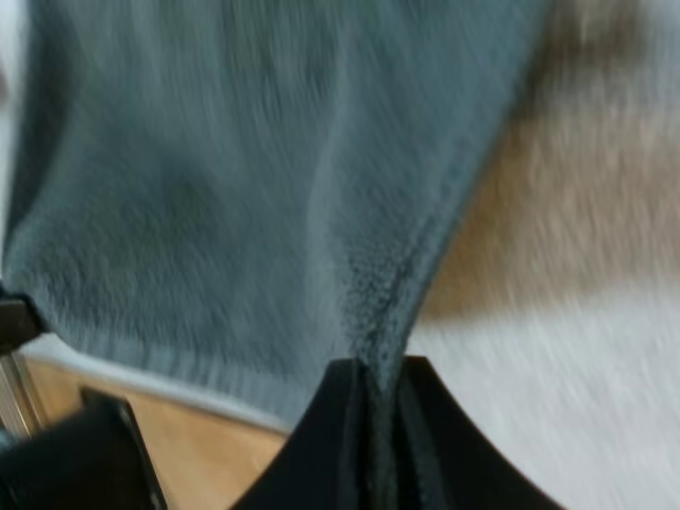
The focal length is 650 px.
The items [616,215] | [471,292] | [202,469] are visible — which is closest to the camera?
[616,215]

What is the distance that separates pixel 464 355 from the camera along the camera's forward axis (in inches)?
8.48

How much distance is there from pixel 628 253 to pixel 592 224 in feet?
0.038

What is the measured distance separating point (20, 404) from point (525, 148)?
0.508 m

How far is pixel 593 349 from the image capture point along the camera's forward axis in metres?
0.183

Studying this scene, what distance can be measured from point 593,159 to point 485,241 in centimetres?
4.1

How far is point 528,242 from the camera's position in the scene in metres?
0.185

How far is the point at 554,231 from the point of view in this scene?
178 millimetres

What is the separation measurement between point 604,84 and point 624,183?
0.025m

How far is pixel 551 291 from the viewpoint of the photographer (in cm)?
18.5

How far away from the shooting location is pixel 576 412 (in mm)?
194

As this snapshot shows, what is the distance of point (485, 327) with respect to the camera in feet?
0.677

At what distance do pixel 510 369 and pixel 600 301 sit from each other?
0.134 ft

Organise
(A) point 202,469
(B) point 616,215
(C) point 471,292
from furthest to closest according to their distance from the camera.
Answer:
(A) point 202,469 > (C) point 471,292 > (B) point 616,215

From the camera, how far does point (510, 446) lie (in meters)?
0.216

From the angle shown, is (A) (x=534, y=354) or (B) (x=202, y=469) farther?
(B) (x=202, y=469)

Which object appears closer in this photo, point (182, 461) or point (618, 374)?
point (618, 374)

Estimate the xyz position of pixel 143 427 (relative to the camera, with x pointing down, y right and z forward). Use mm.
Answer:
(101, -127, 406)

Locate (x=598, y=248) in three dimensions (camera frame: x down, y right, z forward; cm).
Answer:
(-0.4, 6.6, 17.2)

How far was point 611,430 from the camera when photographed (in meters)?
0.188

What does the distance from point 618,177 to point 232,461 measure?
0.257m

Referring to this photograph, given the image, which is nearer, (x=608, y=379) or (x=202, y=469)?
(x=608, y=379)

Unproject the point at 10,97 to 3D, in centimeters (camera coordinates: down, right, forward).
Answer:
(-9.5, -19.2, 37.1)
